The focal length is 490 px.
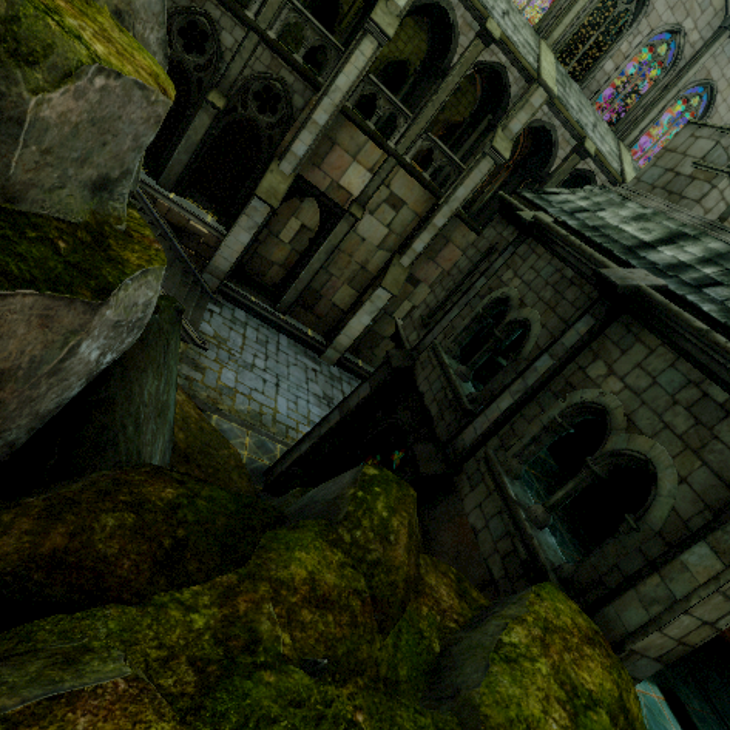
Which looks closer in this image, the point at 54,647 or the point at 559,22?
the point at 54,647

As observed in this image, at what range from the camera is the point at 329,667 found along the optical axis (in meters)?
3.03

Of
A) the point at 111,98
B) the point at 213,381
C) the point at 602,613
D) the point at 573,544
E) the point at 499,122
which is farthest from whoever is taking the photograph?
the point at 499,122

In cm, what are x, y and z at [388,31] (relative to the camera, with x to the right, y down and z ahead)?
(83, -1098, 1666)

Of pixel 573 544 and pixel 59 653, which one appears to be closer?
pixel 59 653

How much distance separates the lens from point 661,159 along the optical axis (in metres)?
10.6

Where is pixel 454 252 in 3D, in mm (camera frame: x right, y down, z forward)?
(4039, -4978, 21874)

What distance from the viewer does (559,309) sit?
858 cm

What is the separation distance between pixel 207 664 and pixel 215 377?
559 inches

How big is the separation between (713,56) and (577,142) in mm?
8451

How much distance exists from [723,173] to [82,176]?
1056 centimetres

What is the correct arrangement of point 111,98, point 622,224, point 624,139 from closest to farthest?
point 111,98 → point 622,224 → point 624,139

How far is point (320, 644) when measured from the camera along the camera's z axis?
3554mm

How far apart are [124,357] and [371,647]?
4116 mm

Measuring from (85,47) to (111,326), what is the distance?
2.07 metres

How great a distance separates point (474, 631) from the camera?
4.38 m

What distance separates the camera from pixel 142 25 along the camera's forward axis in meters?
4.95

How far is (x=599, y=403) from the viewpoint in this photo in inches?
272

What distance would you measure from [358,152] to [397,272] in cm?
490

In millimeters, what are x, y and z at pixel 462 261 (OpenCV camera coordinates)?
(2541, -2650, 12669)

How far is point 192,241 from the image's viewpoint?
19470 millimetres

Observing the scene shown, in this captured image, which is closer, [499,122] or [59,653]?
[59,653]

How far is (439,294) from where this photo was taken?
12.8m
